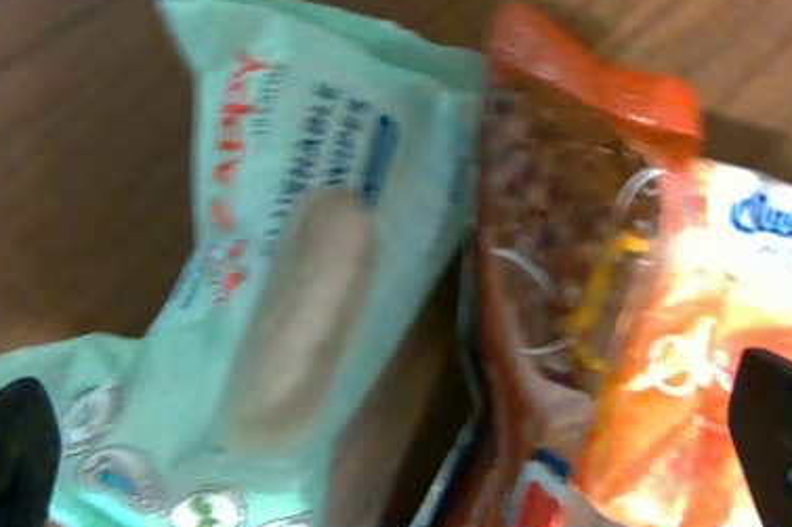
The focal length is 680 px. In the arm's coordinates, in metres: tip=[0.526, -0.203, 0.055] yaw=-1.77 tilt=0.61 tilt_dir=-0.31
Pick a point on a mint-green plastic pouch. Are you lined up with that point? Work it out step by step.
Mint-green plastic pouch: pixel (318, 265)
Where the gripper would land if lowered straight down: (363, 405)
Error right in the image ≈ -0.008 m
Error up in the image ≈ 0.024 m
Image right, in the arm's axes = (cos(yaw), sin(yaw)) = (cos(-1.77), sin(-1.77)) = (-0.198, -0.980)
Image up, in the arm's axes = (-sin(yaw), cos(yaw)) = (0.980, -0.198)
Move = error right × image right + error up × image up = -0.008 × (-0.198, -0.980) + 0.024 × (0.980, -0.198) = (0.025, 0.003) m
New position = tip + move = (0.526, -0.203) + (0.025, 0.003) = (0.551, -0.200) m
Length of the move = √(0.025² + 0.003²) = 0.025 m
Lined up (within 0.02 m)? 0.025 ≥ 0.02, so no
